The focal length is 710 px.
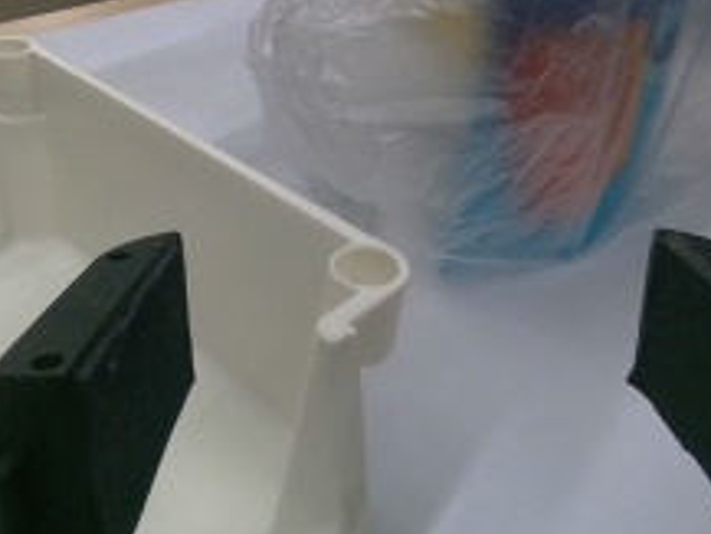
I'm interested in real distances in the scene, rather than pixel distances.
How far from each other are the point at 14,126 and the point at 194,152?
9.7cm

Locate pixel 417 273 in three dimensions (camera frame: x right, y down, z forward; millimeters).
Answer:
(26, 2, 301)

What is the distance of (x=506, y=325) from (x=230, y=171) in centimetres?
13.3

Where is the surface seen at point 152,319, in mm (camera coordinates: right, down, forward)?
(-23, 6, 81)

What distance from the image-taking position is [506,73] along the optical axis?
0.218m

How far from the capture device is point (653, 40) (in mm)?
278

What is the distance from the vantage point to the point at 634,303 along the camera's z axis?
11.74 inches

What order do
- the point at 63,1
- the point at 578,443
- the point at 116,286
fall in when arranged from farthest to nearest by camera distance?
the point at 63,1 → the point at 578,443 → the point at 116,286

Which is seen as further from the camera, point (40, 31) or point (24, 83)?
point (40, 31)

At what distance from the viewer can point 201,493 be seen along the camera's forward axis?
0.206 metres

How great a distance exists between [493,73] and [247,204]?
86mm

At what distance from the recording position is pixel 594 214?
0.307 metres

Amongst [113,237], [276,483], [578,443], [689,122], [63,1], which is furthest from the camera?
[63,1]

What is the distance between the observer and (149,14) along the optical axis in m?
0.509

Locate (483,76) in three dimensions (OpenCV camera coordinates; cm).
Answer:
(3.9, -5.8, 21.6)

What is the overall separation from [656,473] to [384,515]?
91 mm

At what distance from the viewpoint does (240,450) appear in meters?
0.218

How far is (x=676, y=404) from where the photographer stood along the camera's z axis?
94 millimetres

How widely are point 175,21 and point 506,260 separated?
1.095ft

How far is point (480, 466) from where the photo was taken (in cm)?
22.5

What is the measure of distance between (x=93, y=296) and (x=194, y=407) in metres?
0.160

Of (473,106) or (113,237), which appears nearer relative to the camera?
(473,106)
